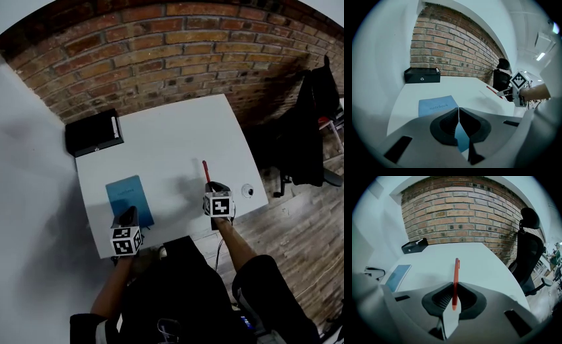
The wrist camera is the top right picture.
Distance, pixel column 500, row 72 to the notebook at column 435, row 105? ~103.4 cm
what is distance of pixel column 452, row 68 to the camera ~51.1 cm
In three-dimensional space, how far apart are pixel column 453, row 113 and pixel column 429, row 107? ~12.7 cm
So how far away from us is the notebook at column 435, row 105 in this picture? ~17.2 cm
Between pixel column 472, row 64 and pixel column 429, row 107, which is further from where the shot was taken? Pixel column 472, row 64
